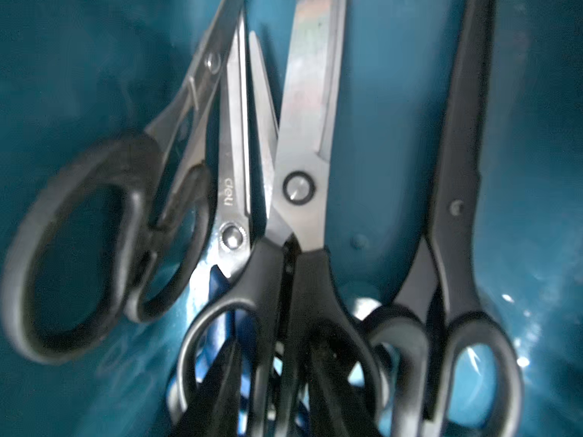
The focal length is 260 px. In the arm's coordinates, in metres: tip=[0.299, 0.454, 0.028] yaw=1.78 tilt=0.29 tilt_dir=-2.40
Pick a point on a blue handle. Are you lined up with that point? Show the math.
Blue handle: at (216, 286)
Where the gripper would land: (265, 352)
Error right in the image ≈ -0.018 m
Error up in the image ≈ 0.023 m
Image right, in the arm's axes = (cos(yaw), sin(yaw)) = (cos(1.78), sin(1.78)) = (-0.208, 0.978)
Image up, in the arm's axes = (-sin(yaw), cos(yaw)) = (-0.978, -0.208)
Move = error right * image right + error up * image up = -0.018 * (-0.208, 0.978) + 0.023 * (-0.978, -0.208) = (-0.019, -0.022) m
Goal = tip + move = (0.299, 0.454) + (-0.019, -0.022) = (0.280, 0.432) m
Distance to move = sqrt((-0.019)^2 + (-0.022)^2) = 0.029 m
Lined up (within 0.02 m)? 0.029 >= 0.02, so no
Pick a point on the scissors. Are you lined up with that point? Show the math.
Scissors: at (301, 187)
Where the gripper would land: (265, 352)
Error right in the image ≈ 0.010 m
Error up in the image ≈ 0.058 m
Image right, in the arm's axes = (cos(yaw), sin(yaw)) = (cos(1.78), sin(1.78)) = (-0.208, 0.978)
Image up, in the arm's axes = (-sin(yaw), cos(yaw)) = (-0.978, -0.208)
Move = error right * image right + error up * image up = 0.010 * (-0.208, 0.978) + 0.058 * (-0.978, -0.208) = (-0.059, -0.002) m
Goal = tip + move = (0.299, 0.454) + (-0.059, -0.002) = (0.240, 0.452) m
Distance to move = sqrt((-0.059)^2 + (-0.002)^2) = 0.059 m
Lined up (within 0.02 m)? 0.059 >= 0.02, so no
